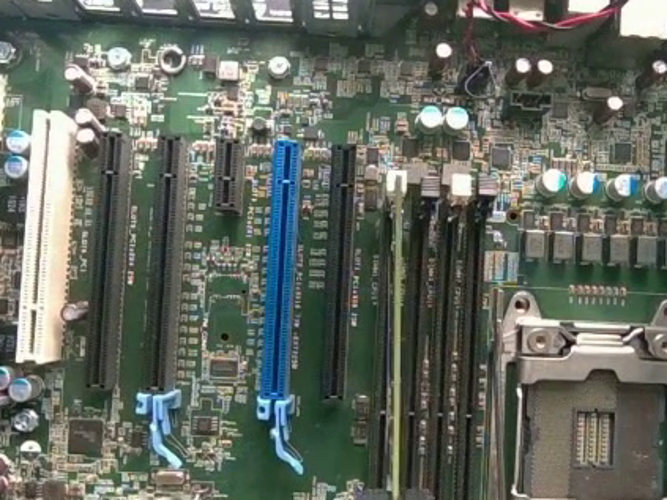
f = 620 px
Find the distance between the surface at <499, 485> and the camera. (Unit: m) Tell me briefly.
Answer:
The distance from the camera to the surface at <499, 485> is 0.217 m.
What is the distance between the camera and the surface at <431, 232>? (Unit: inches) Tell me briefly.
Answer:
Relative to the camera, the surface at <431, 232> sits at a depth of 8.9 in.
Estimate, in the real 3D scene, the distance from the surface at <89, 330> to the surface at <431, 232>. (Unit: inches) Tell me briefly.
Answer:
The surface at <431, 232> lies at a distance from the surface at <89, 330> of about 4.9 in.
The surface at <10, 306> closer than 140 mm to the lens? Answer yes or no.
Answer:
No
